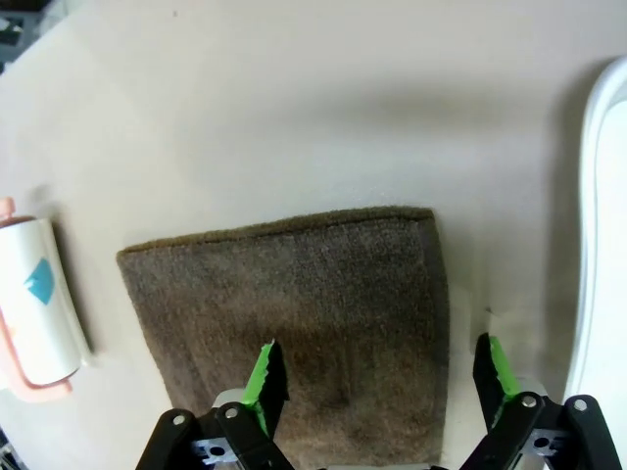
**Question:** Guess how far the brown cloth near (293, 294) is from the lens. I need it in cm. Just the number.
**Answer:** 15.3

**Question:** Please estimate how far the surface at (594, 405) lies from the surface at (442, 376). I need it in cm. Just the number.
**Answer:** 8.1

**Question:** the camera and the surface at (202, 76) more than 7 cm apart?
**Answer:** yes

